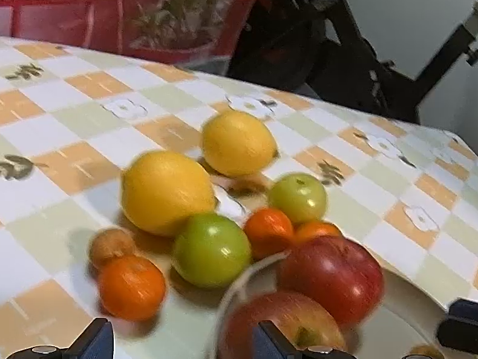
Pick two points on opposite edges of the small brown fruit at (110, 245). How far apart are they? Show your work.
Actual span ≈ 2.8 cm
Edges: (88, 254), (131, 237)
Apparent span = √((131 - 88)² + (254 - 237)²) = 46 px
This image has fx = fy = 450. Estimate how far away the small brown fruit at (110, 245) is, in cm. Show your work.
Distance = focal length · actual span / apparent span = 450 · 2.8 / 46 = 27.4 cm
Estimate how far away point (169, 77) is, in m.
0.530
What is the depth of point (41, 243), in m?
0.287
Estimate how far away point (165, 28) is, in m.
1.166
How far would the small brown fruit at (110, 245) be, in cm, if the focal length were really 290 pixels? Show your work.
Distance = focal length · actual span / apparent span = 290 · 2.8 / 46 = 17.7 cm
